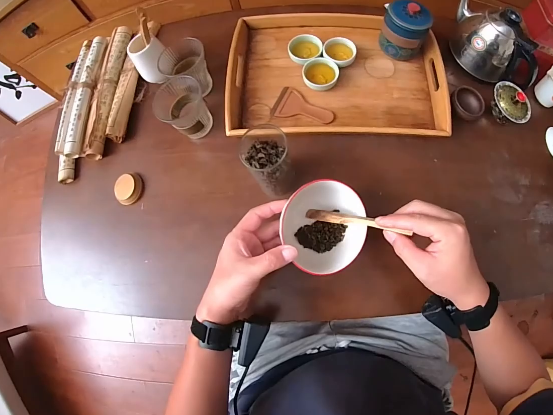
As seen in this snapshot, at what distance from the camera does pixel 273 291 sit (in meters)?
0.50

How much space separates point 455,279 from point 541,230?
33.7 centimetres

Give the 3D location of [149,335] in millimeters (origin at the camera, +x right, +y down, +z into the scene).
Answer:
(-525, 487, 1088)

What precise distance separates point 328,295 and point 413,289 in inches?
5.43

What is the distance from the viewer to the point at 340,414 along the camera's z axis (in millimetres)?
282

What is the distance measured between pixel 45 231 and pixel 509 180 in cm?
93.3

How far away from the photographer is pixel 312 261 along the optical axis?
40.7 centimetres

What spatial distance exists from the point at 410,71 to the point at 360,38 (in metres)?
0.12

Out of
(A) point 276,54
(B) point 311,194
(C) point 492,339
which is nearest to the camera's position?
(C) point 492,339

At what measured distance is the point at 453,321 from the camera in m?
0.33

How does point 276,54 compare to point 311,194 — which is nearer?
point 311,194

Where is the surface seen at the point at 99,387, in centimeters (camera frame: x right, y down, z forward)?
(-83.9, 76.0, 105.1)

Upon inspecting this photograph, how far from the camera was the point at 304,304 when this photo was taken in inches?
19.18

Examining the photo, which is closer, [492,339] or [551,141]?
[492,339]

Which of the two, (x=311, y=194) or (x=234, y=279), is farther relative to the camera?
(x=311, y=194)

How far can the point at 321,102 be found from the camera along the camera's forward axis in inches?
19.35

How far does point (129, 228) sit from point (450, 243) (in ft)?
1.64

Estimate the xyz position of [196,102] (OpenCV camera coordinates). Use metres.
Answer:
(-0.124, -0.159, 0.439)

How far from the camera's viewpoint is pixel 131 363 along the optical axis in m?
1.09

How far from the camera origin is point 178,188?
1.674 ft

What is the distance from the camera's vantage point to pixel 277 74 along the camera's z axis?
510 mm

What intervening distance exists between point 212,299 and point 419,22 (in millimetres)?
506

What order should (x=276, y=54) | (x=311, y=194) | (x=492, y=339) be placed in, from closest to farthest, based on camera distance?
(x=492, y=339) → (x=311, y=194) → (x=276, y=54)
